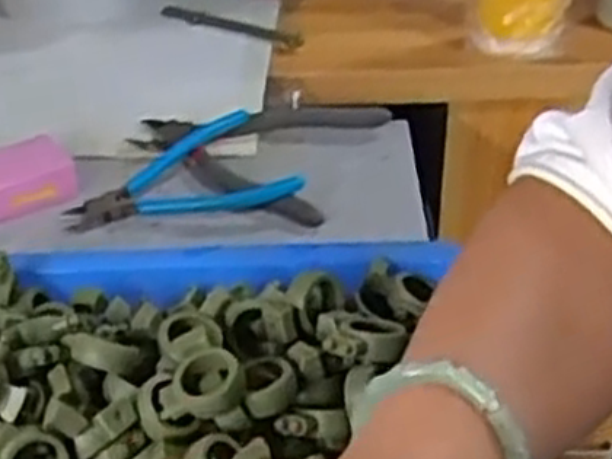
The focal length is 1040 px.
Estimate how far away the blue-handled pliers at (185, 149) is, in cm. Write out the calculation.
Opposite edges: (72, 229), (303, 181)
Physical span across the view ≈ 15.7 cm
Span in the image = √((303 - 72)² + (229 - 181)²) = 236 px
Distance from the camera = focal length × physical span / span in the image = 1040 × 15.7 / 236 = 69.2 cm
